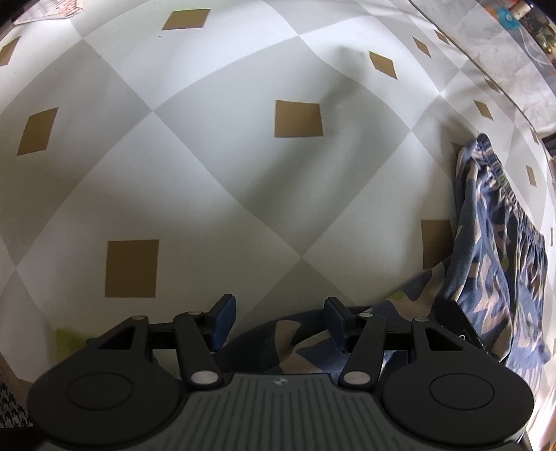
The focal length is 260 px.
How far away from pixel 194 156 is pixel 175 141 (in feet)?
0.07

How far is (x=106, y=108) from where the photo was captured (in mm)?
163

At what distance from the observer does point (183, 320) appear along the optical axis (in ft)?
0.31

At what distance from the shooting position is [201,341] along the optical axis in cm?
7.9

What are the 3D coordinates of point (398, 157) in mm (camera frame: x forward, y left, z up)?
(212, -109, 76)

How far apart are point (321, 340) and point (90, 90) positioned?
0.28 meters

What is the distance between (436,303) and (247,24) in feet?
1.05

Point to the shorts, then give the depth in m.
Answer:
(500, 277), 0.218 m

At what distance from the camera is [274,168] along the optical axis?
0.20 meters

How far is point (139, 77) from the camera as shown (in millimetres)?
170

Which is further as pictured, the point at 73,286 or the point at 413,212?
the point at 413,212

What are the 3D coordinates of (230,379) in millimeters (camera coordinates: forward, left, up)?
(61, 13, -37)

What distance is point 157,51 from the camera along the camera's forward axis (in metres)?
0.17

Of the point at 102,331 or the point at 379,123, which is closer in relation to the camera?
the point at 102,331

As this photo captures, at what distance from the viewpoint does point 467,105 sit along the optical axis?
322 millimetres

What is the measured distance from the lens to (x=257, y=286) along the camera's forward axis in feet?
0.57

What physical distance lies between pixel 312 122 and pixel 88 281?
230 mm
